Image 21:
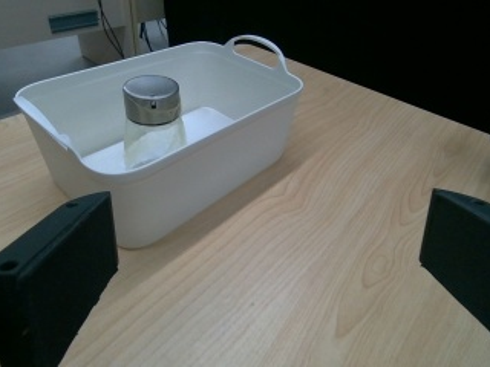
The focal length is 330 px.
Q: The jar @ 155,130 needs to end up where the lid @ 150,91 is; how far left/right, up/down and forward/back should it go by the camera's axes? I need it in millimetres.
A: 2 mm left, 34 mm up, 11 mm back.
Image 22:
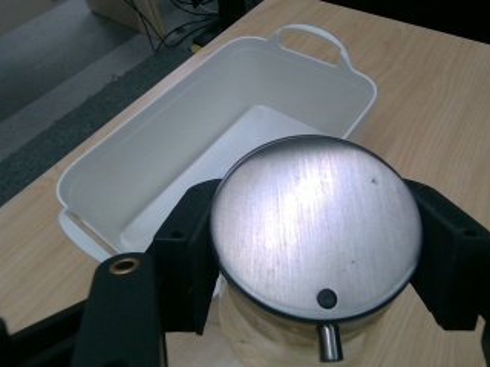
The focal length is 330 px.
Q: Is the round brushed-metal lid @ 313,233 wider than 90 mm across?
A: No.
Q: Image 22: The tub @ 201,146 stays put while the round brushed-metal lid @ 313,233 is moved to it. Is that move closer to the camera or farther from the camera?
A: Farther.
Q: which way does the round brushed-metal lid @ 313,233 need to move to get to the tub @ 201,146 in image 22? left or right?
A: Left.
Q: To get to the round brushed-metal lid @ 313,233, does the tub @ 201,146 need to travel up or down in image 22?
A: Down.
